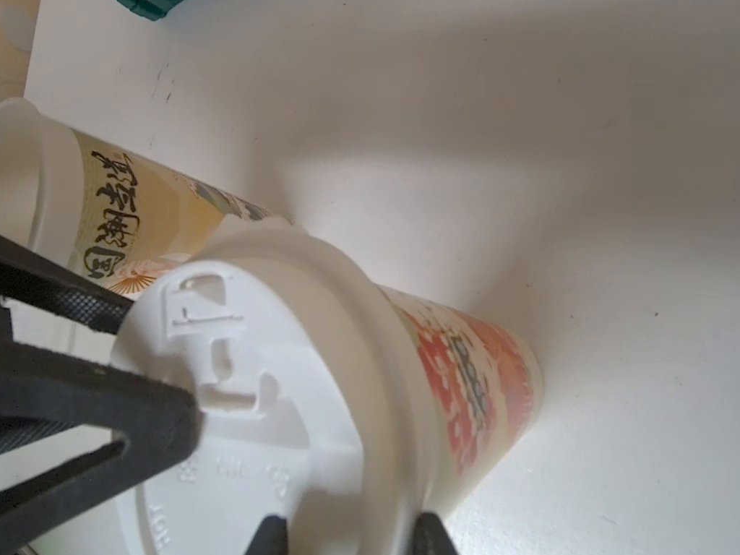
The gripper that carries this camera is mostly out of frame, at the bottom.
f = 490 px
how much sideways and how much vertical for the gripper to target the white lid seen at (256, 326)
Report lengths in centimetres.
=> 1.9 to the left, 3.1 up
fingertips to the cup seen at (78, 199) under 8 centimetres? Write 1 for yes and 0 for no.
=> 0
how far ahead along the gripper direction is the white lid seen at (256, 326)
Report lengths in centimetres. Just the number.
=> 2.5
